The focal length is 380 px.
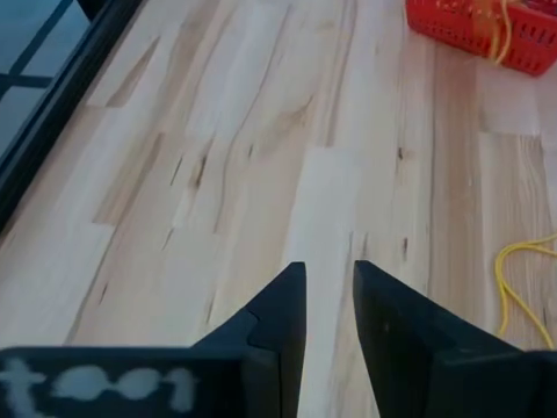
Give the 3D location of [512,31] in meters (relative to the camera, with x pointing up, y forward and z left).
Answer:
(0.137, 0.281, -0.181)

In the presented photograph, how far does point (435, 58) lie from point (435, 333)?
1.072 feet

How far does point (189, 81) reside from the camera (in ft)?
1.180

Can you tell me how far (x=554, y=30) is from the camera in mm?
260

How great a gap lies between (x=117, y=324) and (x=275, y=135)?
0.183m

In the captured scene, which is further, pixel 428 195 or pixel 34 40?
pixel 34 40

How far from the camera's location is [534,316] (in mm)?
214

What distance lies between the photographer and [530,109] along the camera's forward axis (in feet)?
0.938

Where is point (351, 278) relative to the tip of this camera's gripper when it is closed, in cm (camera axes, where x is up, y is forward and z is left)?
(-2.5, 13.6, -3.2)

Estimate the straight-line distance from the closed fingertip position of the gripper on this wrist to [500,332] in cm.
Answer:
16.5

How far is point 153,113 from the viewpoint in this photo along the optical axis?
34.7 cm

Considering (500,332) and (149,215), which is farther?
(149,215)

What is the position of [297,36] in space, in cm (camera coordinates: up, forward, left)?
(16.9, 36.9, -1.9)

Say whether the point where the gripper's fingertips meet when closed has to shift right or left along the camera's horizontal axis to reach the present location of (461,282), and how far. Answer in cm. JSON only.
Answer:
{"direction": "right", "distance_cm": 10.0}

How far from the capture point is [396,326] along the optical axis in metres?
0.071

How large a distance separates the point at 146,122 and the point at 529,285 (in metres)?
0.323

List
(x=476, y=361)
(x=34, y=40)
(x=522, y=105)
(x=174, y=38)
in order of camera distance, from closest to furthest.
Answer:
(x=476, y=361), (x=522, y=105), (x=174, y=38), (x=34, y=40)

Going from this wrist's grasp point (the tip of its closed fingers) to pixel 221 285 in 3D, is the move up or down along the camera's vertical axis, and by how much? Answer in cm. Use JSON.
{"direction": "down", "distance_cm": 3.1}

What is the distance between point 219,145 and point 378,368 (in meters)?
0.261

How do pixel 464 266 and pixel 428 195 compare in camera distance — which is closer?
pixel 464 266

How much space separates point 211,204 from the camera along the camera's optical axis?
0.289m

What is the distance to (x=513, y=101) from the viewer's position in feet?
0.959

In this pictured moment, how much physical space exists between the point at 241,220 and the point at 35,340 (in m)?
0.160

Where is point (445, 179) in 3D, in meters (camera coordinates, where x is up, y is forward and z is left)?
(0.022, 0.269, -0.122)

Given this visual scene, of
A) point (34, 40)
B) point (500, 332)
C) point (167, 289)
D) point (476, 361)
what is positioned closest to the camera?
point (476, 361)

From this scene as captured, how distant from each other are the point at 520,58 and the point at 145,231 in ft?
1.073

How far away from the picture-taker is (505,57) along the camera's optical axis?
0.303m
